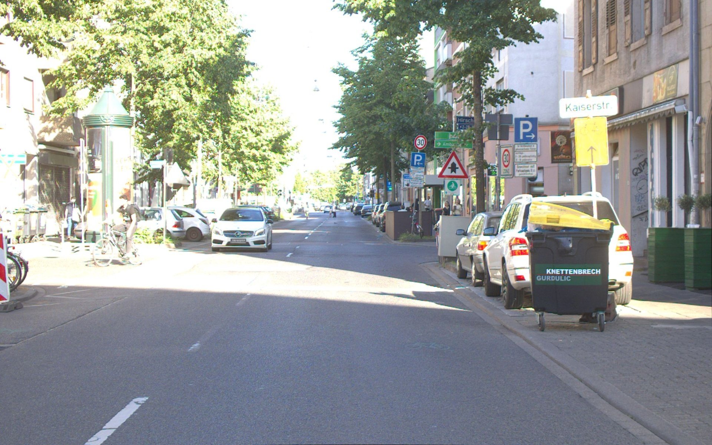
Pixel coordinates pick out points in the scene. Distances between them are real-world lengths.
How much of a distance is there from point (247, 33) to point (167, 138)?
11.2 metres

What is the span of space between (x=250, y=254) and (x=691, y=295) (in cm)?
1890

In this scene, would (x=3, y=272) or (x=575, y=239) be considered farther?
(x=3, y=272)

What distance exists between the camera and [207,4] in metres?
45.1

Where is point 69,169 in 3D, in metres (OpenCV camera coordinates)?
(-12.52, -2.12, 55.96)

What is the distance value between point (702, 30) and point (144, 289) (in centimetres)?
1157

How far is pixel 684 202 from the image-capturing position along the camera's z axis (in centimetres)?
2572

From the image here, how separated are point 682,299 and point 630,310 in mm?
2181

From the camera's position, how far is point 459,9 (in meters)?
28.8

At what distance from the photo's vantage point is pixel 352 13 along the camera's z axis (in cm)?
2933

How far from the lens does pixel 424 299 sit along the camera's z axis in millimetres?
21645

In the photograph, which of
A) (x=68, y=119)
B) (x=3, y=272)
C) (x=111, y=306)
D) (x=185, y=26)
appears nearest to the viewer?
(x=111, y=306)

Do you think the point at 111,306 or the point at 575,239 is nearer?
the point at 575,239

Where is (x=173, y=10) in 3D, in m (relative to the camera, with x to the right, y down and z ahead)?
(-6.31, -7.21, 44.56)

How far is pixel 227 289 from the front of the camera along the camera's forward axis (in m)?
22.9

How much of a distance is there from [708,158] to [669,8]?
457 cm

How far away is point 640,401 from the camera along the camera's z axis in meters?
10.1

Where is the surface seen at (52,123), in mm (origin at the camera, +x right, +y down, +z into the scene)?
(-12550, -3903, 52899)

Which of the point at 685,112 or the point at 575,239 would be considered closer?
the point at 575,239

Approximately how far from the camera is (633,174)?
3014 centimetres

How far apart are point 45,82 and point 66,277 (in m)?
26.7

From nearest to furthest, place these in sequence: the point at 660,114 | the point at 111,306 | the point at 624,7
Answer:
the point at 111,306, the point at 660,114, the point at 624,7

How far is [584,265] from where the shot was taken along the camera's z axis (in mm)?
15266
